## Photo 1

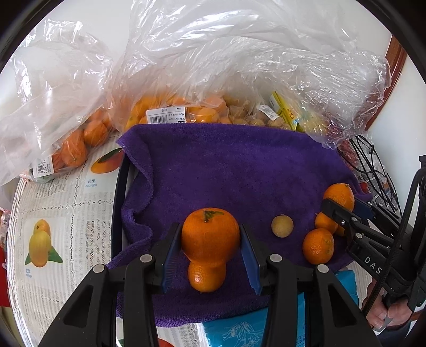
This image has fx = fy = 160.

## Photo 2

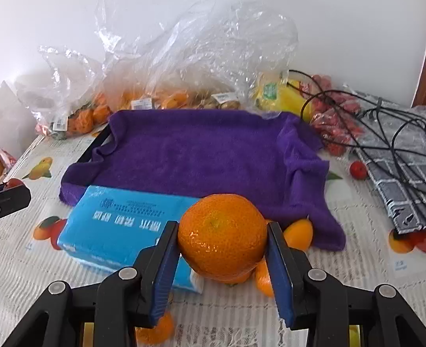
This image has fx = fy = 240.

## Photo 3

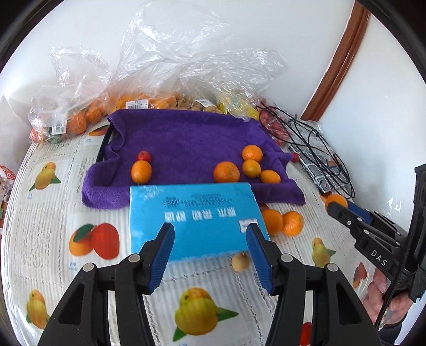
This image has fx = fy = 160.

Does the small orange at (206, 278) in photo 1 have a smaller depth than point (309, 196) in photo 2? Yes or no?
Yes.
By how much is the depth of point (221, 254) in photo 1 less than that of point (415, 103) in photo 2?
34.6 centimetres.
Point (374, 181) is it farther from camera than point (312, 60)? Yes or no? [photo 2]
No.
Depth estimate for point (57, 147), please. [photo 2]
44.3 centimetres.
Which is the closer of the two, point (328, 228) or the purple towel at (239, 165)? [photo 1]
Point (328, 228).
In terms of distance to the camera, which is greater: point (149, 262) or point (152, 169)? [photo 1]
Point (152, 169).
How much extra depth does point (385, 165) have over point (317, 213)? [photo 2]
5.0 centimetres.
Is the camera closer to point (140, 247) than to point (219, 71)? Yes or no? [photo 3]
Yes.
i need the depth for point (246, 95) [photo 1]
19.9 centimetres.
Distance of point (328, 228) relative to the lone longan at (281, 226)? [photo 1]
6.8 centimetres.
